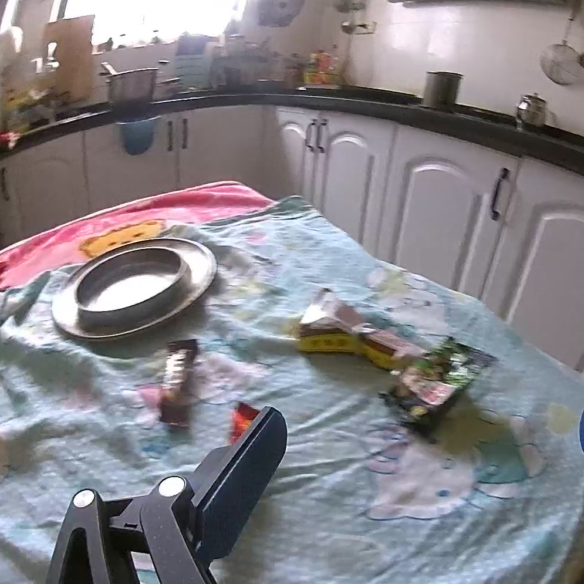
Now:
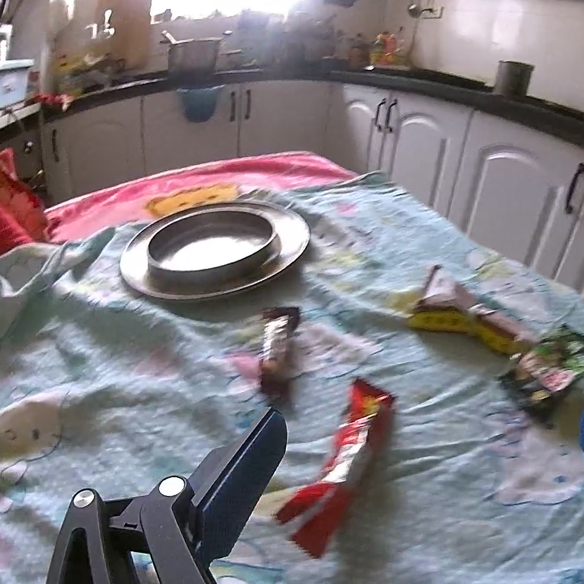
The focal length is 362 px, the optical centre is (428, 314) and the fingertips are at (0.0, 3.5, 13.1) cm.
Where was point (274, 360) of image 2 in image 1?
[172, 390]
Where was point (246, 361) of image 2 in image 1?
[151, 392]
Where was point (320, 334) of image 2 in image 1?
[216, 363]
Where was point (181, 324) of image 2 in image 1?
[99, 362]
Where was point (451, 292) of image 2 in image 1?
[335, 314]
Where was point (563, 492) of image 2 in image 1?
[444, 506]
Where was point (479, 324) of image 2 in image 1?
[363, 343]
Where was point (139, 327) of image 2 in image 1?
[67, 366]
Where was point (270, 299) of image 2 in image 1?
[178, 333]
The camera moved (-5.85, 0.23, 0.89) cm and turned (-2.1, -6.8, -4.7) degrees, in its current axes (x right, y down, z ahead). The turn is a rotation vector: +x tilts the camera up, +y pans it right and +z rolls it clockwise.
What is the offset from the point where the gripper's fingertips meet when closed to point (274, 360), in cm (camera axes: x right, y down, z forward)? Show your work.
Match in image 1: (172, 390)
Lens distortion: too large to triangulate
Depth ≈ 21.3 cm
Right of the camera ≈ -9.7 cm
Down from the camera ≈ 2.9 cm
Offset = (right, down, depth) − fingertips = (-9.7, 2.9, 21.3) − (0.0, 3.5, 13.1) = (-9.7, -0.6, 8.2) cm
Would closing now pinch that exact spot? no
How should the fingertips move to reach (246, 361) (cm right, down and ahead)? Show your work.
Match in image 1: (151, 392)
Lens distortion: too large to triangulate
Depth ≈ 22.0 cm
Right of the camera ≈ -12.3 cm
Down from the camera ≈ 3.2 cm
Offset = (right, down, depth) − fingertips = (-12.3, 3.2, 22.0) − (0.0, 3.5, 13.1) = (-12.3, -0.3, 8.9) cm
Would closing now pinch that exact spot? no
